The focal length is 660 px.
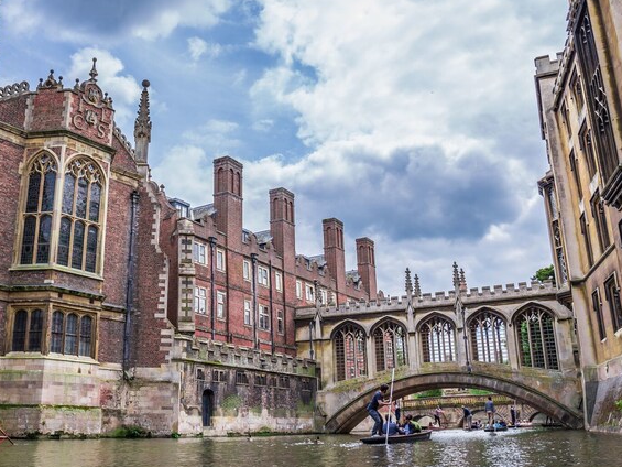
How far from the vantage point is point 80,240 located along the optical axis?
2584 centimetres

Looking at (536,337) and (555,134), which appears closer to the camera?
(555,134)

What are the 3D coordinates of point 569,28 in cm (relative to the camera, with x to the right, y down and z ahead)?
(816, -651, 2137)

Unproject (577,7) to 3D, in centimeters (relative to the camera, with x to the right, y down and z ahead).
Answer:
(771, -658, 1962)

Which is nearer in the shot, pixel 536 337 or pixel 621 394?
pixel 621 394

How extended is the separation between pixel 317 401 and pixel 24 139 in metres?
22.0

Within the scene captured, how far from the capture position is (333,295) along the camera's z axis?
5636 cm

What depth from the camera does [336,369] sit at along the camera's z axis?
43.3 metres

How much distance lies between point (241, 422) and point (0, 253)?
543 inches

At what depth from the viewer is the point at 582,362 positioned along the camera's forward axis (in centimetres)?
2677

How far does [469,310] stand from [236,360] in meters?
15.1

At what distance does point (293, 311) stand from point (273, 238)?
5957 mm

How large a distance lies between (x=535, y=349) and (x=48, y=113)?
1196 inches

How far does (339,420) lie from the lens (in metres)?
37.3

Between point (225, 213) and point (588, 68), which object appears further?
point (225, 213)

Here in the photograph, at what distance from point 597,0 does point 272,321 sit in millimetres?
32381

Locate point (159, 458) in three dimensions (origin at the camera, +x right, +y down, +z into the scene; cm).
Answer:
(-298, 440, 1267)

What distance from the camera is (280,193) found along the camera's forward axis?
50.9 metres

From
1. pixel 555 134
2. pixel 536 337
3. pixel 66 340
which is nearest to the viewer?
pixel 66 340

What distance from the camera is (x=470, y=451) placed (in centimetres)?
1433

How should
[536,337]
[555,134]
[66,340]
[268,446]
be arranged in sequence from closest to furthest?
[268,446] < [66,340] < [555,134] < [536,337]

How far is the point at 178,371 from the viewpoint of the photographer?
88.8 feet

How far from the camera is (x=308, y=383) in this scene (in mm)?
39169
